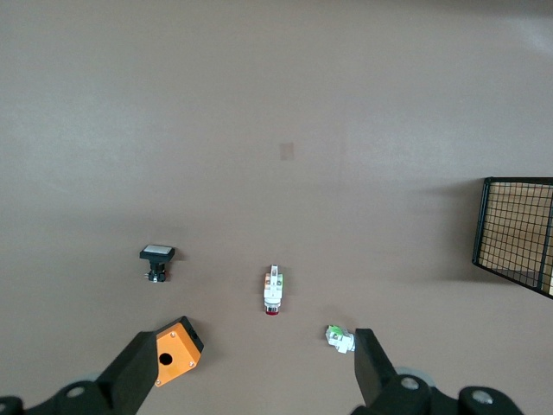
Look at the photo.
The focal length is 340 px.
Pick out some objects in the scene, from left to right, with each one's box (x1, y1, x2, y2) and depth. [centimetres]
black plastic part: [139, 246, 175, 282]; 56.5 cm
black plastic part: [156, 316, 204, 353]; 59.0 cm
black plastic part: [472, 177, 553, 299]; 47.8 cm
black wire basket: [473, 177, 553, 298]; 53.6 cm

